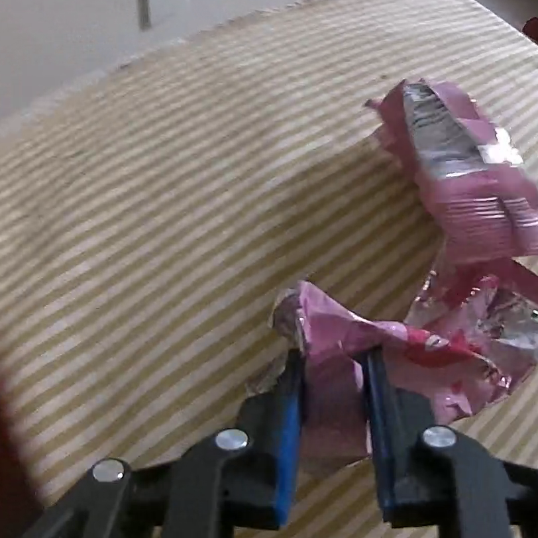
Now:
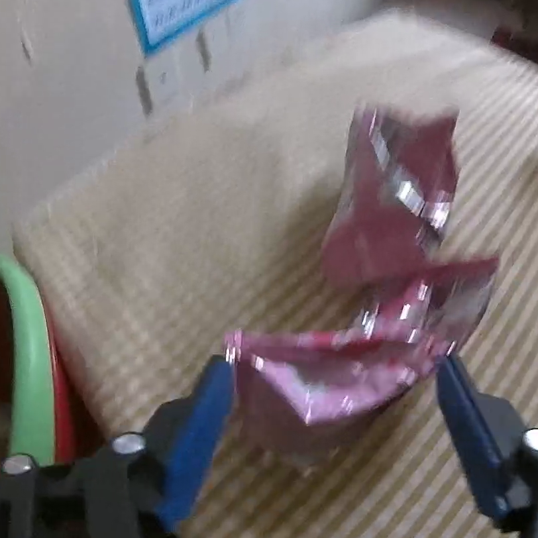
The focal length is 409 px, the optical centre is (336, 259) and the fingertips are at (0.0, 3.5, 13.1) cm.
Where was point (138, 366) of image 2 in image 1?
[56, 366]
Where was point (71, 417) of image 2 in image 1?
out of view
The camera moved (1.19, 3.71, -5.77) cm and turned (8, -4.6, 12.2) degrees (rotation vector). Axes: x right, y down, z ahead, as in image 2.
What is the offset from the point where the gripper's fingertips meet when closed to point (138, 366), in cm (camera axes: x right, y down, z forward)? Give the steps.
Match in image 1: (56, 366)
Lens distortion: too large to triangulate
Depth ≈ 20.2 cm
Right of the camera ≈ -11.0 cm
Down from the camera ≈ 5.9 cm
From the fingertips = (right, down, depth) - fingertips = (-11.0, 5.9, 20.2) - (0.0, 3.5, 13.1) = (-11.0, 2.4, 7.1) cm
Is that point where the fingertips would close? no
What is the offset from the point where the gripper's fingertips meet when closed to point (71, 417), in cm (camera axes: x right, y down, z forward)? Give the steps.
Match in image 1: out of view, so can't triangulate
Depth ≈ 17.6 cm
Right of the camera ≈ -14.5 cm
Down from the camera ≈ 8.6 cm
From the fingertips = (right, down, depth) - fingertips = (-14.5, 8.6, 17.6) - (0.0, 3.5, 13.1) = (-14.5, 5.1, 4.5) cm
Is that point where the fingertips would close? no
